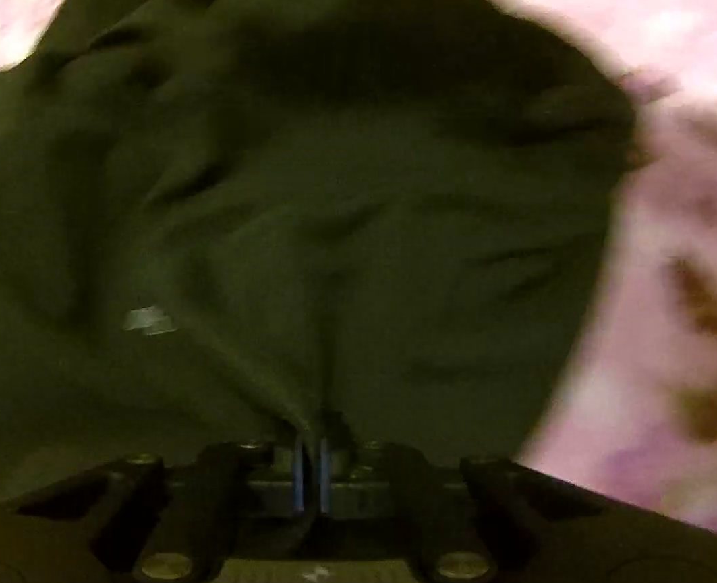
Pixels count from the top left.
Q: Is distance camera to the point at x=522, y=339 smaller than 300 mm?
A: yes
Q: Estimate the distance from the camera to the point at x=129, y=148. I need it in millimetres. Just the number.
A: 201
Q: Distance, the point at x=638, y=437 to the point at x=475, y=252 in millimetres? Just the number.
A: 114
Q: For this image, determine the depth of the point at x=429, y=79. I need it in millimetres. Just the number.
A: 239
